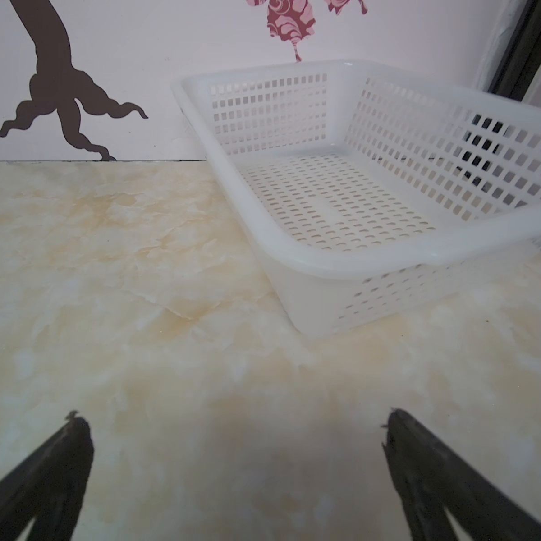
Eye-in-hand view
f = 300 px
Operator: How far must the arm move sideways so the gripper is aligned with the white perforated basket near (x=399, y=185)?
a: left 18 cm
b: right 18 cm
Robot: b
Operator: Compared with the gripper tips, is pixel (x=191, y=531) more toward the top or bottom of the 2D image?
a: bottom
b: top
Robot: a
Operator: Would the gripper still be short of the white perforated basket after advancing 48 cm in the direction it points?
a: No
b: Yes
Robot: a
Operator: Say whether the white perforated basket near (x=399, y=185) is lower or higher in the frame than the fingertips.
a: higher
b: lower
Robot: a
